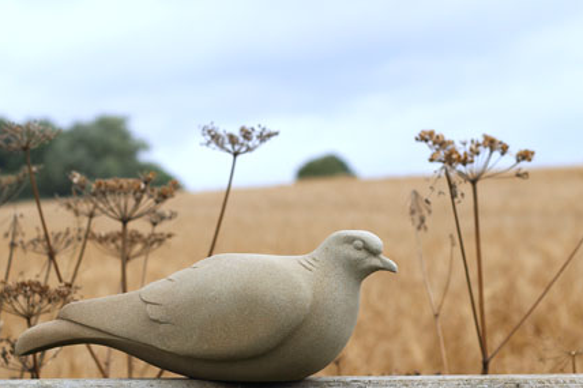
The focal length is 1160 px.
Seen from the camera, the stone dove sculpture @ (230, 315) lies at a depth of 928 mm.
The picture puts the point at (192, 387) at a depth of 956 mm.
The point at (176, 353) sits 940 mm from the camera.
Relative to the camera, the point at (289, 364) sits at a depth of 937 mm.
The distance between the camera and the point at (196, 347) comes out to 934 mm.
